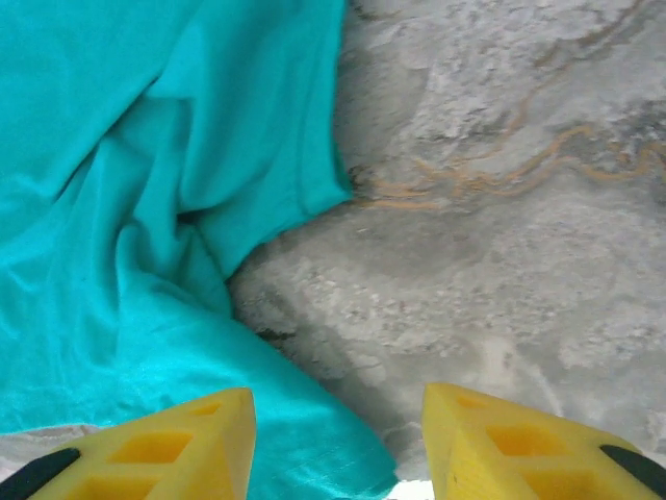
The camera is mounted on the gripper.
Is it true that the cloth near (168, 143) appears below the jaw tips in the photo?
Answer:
no
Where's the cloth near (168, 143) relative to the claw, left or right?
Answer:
left
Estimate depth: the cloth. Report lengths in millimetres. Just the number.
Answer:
175
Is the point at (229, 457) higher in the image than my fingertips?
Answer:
no
